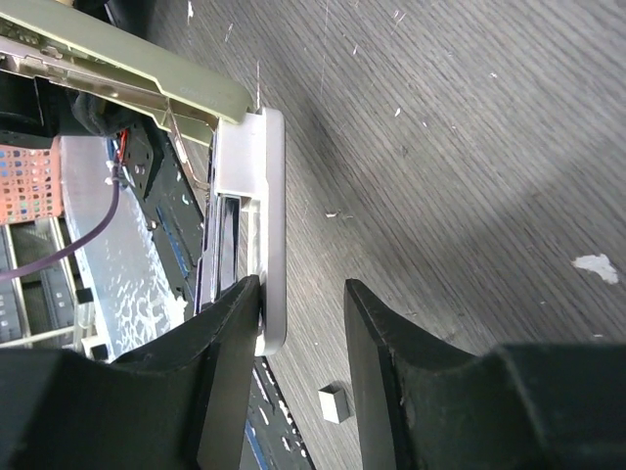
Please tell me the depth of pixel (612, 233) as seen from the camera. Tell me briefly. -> The range from the camera to pixel (612, 233) is 100 millimeters.
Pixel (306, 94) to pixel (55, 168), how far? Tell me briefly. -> The Euclidean distance from pixel (306, 94) to pixel (55, 168) measures 772 millimeters.
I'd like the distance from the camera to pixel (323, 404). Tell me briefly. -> From the lens, pixel (323, 404) is about 199 millimeters away.
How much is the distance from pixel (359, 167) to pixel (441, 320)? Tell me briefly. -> The estimated distance from pixel (441, 320) to pixel (359, 167) is 70 millimeters.
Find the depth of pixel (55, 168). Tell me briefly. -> Pixel (55, 168) appears at a camera distance of 762 millimeters.
